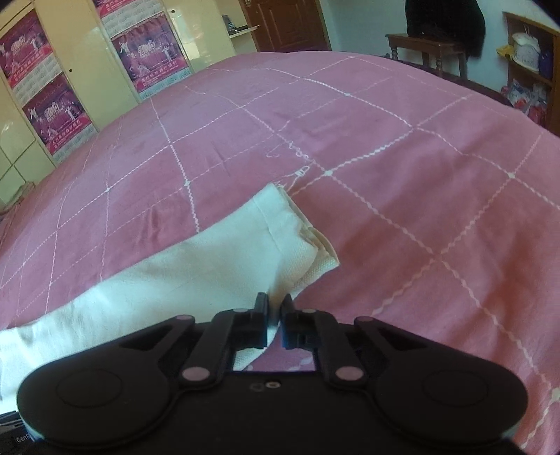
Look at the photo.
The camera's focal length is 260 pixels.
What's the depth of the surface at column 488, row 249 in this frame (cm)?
15.3
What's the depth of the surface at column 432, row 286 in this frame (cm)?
15.1
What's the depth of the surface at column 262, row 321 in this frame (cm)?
10.1
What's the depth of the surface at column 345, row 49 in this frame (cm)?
219.7
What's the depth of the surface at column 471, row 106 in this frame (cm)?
28.0
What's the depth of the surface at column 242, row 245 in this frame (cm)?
20.3
